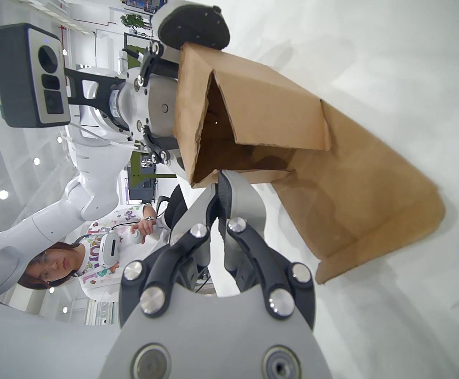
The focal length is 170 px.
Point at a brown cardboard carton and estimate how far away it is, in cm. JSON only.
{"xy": [356, 201], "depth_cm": 9.2}
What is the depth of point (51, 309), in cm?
354.2
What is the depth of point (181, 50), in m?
0.125
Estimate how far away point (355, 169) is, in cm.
9.2
